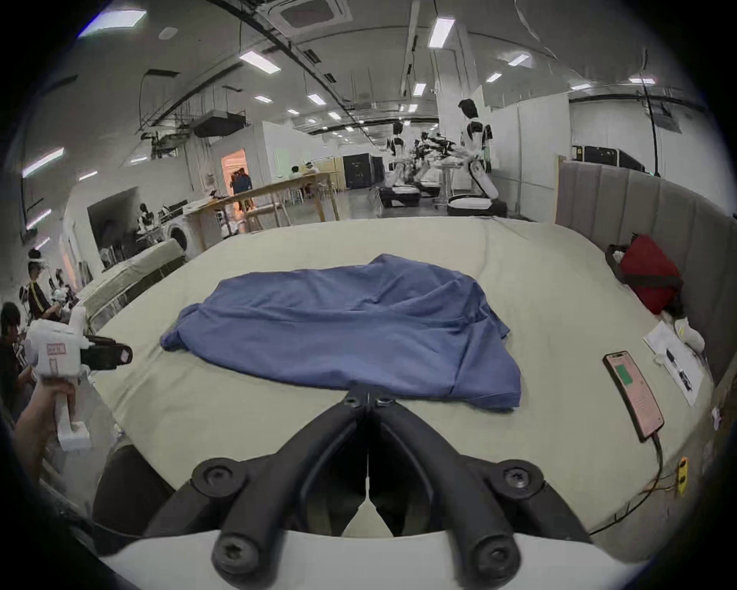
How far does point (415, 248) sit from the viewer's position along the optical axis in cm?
63.3

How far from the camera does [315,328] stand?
0.343 meters

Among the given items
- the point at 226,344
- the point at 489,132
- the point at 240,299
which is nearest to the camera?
the point at 226,344

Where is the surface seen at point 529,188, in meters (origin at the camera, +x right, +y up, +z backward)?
(2.211, 1.466, -2.212)

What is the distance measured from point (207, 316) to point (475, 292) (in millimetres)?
531

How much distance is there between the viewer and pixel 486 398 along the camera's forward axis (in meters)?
0.195

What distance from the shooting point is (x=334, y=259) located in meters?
0.617

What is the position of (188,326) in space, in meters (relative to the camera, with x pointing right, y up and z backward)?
(-0.382, -0.066, -0.357)

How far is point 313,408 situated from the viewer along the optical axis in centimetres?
23.1

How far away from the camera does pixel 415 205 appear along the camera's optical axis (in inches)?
140.48

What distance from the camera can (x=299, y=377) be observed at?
263mm

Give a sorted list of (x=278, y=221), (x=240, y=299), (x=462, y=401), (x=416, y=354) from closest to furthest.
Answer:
(x=462, y=401)
(x=416, y=354)
(x=240, y=299)
(x=278, y=221)

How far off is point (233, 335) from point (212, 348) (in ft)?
0.160

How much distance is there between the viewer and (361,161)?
22.867 ft

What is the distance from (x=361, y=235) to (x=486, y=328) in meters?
0.634

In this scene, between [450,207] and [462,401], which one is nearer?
[462,401]

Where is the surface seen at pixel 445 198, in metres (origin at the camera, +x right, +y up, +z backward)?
(1.538, 1.957, -3.931)

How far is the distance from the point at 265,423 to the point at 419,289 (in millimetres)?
302

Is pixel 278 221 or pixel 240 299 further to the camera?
pixel 278 221

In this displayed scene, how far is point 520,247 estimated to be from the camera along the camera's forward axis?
580 mm

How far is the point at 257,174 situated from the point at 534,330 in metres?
7.802

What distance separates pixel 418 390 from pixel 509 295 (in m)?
0.297

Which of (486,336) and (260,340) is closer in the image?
(486,336)
